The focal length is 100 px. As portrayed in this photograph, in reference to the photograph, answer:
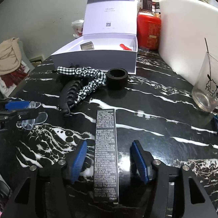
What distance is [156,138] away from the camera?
0.13 m

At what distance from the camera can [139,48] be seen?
365 mm

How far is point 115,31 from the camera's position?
1.070 ft

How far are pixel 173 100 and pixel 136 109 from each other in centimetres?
8.6

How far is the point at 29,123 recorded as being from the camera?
0.509 feet

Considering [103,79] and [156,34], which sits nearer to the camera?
[103,79]

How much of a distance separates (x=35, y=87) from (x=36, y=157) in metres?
0.20

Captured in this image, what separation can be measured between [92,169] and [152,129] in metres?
0.10

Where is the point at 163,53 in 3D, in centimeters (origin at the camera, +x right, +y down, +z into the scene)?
(18.9, -20.0, 28.9)

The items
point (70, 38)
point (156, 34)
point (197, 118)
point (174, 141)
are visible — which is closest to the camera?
point (174, 141)

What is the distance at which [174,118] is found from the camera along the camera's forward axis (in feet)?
0.49

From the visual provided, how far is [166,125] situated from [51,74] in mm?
317

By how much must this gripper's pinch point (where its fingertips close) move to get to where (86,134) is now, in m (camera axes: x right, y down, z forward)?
(-0.034, -0.008, 0.014)

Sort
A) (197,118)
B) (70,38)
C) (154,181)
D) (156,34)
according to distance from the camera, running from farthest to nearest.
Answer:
1. (70,38)
2. (156,34)
3. (197,118)
4. (154,181)

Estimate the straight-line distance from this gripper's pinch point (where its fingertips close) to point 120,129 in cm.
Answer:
2.6

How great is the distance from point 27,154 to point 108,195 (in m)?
0.14

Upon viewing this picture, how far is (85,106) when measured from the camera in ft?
0.57

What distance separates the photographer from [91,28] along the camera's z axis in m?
0.34

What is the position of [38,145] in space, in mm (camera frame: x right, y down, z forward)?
(-114, 57, 130)

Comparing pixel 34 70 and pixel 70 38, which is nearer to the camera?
pixel 34 70

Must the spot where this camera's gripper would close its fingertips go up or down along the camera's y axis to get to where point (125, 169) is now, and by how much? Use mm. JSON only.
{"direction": "down", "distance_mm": 30}

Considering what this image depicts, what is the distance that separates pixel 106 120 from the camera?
0.13m

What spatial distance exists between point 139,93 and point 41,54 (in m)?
1.03

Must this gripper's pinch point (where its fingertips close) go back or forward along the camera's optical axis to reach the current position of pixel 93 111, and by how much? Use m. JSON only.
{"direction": "forward", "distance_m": 0.039}

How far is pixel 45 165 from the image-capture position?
4.33 inches

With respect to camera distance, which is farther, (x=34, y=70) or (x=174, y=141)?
(x=34, y=70)

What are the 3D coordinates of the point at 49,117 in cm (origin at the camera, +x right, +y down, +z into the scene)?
(-10.8, 1.5, 16.3)
